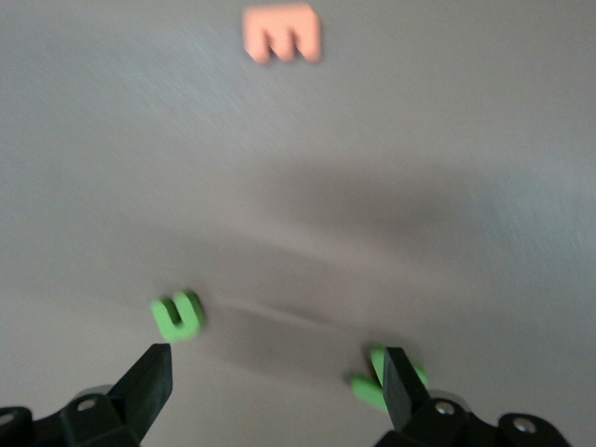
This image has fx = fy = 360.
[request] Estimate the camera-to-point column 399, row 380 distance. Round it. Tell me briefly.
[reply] 12 cm from the camera.
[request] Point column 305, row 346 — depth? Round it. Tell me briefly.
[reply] Roughly 20 cm.
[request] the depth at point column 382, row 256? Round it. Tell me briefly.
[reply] Estimated at 18 cm.
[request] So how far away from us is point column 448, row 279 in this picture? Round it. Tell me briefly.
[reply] Around 18 cm.
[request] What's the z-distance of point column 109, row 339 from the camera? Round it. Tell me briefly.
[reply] The depth is 21 cm.
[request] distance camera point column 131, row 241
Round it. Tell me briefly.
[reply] Roughly 19 cm from the viewpoint.
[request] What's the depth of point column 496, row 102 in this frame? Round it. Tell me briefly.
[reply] About 16 cm from the camera.
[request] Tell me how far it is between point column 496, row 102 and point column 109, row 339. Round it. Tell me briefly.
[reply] About 24 cm, straight-line.
